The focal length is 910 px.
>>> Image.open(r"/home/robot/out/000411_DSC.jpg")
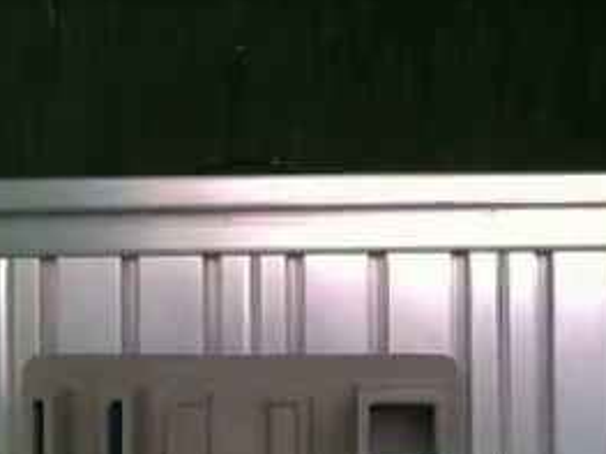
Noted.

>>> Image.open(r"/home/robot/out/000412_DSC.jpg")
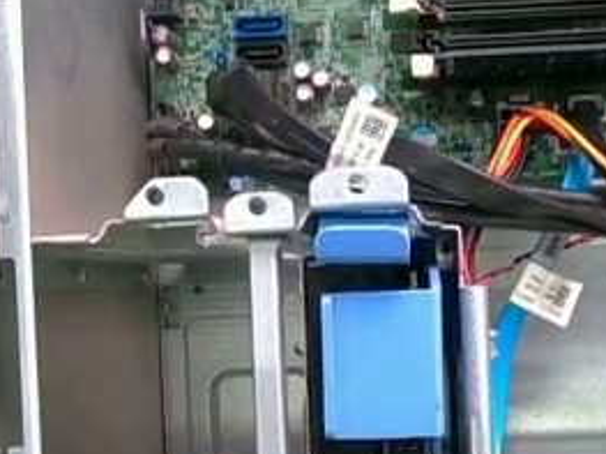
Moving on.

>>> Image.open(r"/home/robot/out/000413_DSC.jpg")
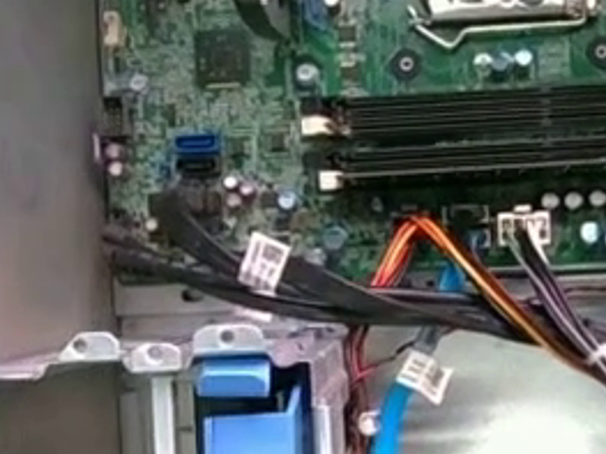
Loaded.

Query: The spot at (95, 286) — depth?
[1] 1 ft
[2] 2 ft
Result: [1] 1 ft
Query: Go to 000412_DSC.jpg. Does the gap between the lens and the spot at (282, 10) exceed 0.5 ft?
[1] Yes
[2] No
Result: [1] Yes
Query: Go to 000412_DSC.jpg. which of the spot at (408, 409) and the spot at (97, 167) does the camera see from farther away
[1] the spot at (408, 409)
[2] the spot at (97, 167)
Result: [2] the spot at (97, 167)
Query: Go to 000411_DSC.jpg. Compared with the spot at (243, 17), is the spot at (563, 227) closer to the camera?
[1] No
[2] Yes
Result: [2] Yes
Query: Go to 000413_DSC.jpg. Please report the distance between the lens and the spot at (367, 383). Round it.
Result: 1 ft
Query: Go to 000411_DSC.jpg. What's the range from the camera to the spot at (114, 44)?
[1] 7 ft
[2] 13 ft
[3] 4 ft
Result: [3] 4 ft
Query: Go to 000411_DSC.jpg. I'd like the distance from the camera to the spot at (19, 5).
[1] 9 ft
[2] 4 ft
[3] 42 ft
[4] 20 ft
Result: [2] 4 ft
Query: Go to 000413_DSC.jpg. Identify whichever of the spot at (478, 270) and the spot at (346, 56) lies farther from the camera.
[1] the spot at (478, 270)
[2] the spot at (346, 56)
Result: [2] the spot at (346, 56)
